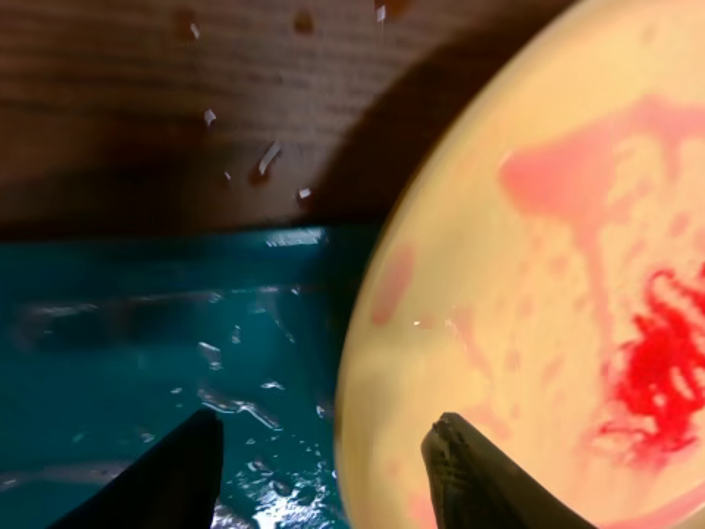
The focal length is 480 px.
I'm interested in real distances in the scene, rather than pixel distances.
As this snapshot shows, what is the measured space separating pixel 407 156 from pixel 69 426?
10.5 cm

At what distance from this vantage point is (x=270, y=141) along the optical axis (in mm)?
113

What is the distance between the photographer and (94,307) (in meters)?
0.105

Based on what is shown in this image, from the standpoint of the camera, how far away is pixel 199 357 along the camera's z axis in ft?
0.376

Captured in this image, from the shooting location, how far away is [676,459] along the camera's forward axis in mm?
157

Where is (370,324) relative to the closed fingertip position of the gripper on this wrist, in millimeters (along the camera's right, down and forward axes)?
(10, -21, 10)

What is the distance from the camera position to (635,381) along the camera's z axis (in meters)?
0.139

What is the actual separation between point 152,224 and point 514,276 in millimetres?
86

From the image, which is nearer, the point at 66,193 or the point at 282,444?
the point at 66,193

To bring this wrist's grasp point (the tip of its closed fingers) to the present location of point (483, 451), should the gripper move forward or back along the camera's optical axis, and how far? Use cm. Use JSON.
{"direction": "back", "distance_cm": 1.9}

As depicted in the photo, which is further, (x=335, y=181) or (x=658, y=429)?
(x=658, y=429)

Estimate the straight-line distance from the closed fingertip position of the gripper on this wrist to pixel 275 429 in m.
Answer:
0.034

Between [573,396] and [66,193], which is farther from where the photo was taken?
[573,396]

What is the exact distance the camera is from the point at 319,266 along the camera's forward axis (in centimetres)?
11.9

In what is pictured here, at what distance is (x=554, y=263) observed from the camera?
117 millimetres

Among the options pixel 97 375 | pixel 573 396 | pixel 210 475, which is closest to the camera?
pixel 210 475

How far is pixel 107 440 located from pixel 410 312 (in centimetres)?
7.9

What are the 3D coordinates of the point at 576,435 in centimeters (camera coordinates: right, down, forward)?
(6.4, 4.9, 14.0)

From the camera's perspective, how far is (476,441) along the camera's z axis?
8.0cm

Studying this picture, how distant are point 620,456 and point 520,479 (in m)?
0.103

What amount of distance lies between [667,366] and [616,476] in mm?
40

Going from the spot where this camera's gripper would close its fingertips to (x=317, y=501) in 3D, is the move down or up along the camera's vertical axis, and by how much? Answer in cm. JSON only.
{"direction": "down", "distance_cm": 3.2}

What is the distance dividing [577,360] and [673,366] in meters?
0.034

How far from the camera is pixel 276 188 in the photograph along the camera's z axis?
0.115 m

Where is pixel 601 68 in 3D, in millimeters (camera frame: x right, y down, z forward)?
(54, -43, 107)

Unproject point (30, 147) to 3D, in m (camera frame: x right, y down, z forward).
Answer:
(-0.069, -0.025, 0.098)

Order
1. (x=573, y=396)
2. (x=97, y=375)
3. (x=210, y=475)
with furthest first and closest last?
(x=573, y=396), (x=97, y=375), (x=210, y=475)
